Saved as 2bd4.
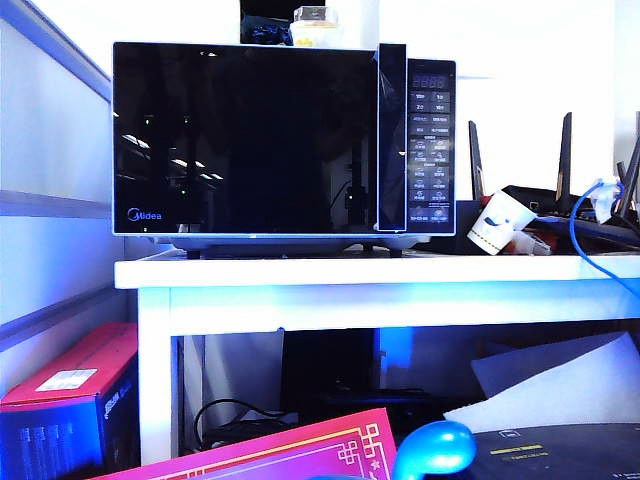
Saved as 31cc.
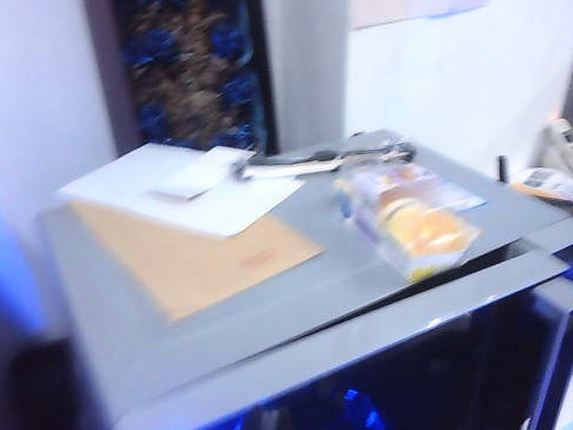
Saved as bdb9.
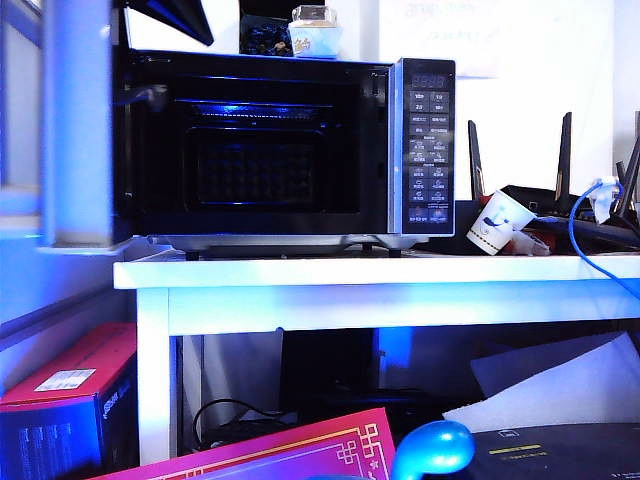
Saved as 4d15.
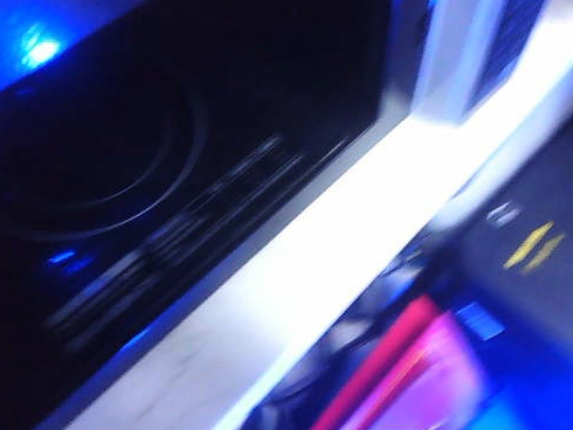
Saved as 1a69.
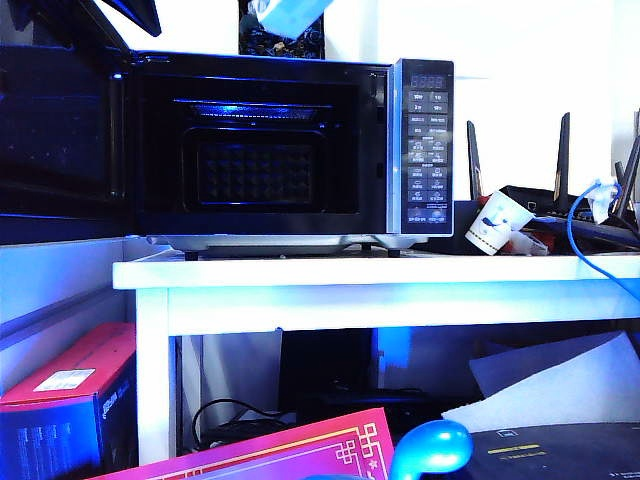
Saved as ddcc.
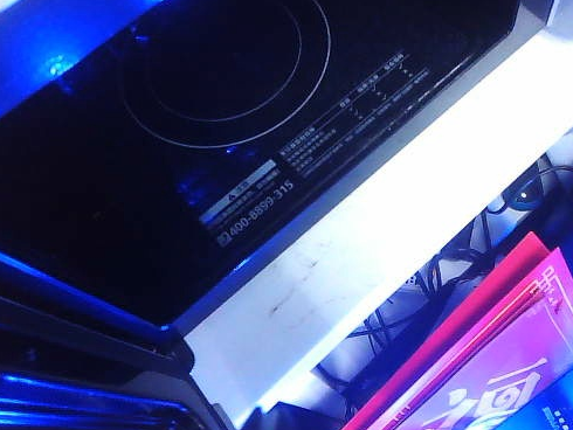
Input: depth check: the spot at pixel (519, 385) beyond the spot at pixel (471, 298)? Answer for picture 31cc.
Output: yes
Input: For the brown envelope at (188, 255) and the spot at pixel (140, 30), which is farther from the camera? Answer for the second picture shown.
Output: the spot at pixel (140, 30)
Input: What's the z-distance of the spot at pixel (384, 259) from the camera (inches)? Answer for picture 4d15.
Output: about 15 inches
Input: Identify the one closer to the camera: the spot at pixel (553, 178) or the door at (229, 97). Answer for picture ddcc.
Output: the door at (229, 97)
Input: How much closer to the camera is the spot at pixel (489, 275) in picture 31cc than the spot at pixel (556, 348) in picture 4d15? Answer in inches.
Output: 6 inches
